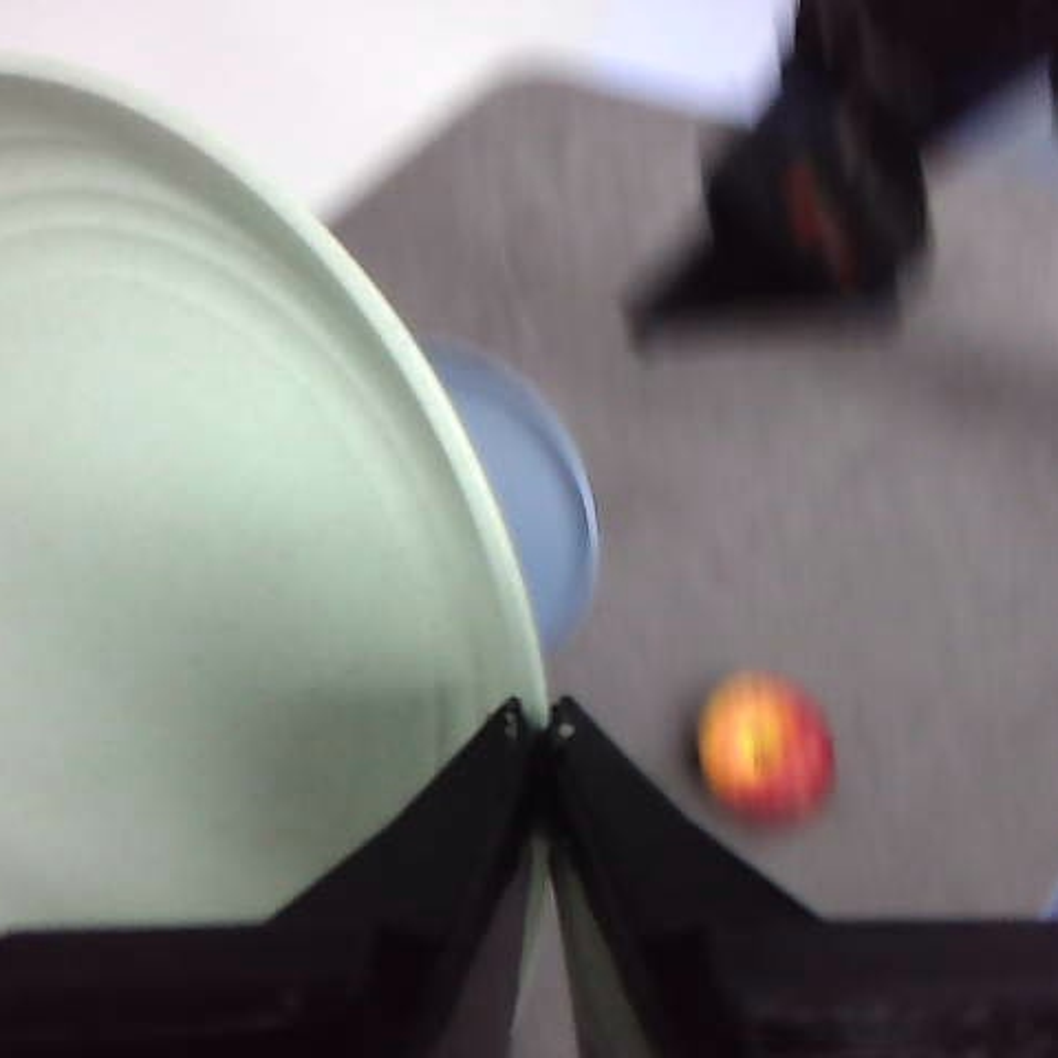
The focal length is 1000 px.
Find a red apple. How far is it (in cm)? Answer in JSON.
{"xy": [765, 748], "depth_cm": 52.8}
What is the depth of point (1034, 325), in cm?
73.1
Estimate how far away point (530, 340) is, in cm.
81.9
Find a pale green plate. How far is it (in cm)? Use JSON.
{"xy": [106, 598], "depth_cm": 16.7}
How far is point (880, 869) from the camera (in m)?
0.54
